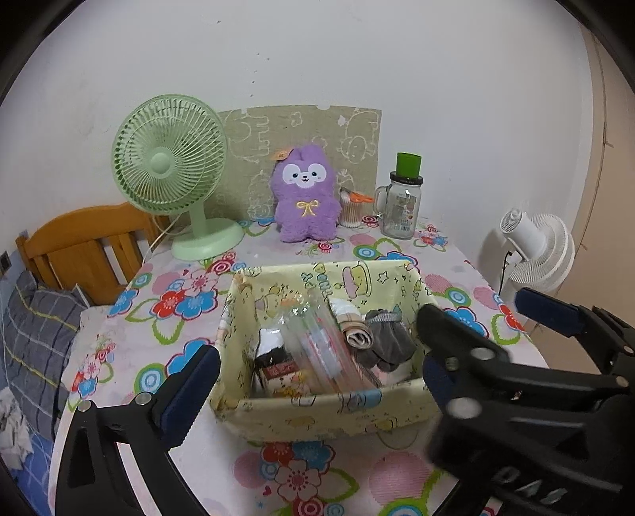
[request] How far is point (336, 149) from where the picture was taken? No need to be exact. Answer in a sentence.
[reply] Looking through the camera, point (336, 149) is about 52 centimetres away.
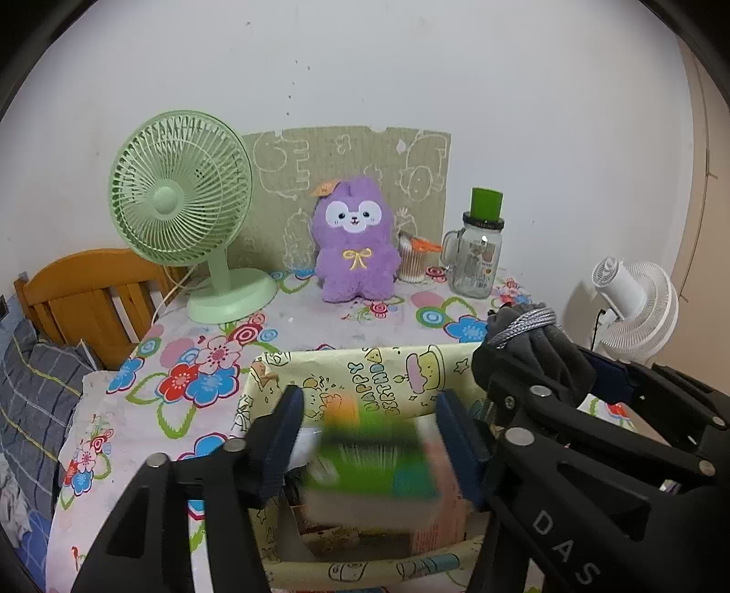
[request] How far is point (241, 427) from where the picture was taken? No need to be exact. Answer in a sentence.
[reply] Looking through the camera, point (241, 427) is about 14 centimetres away.
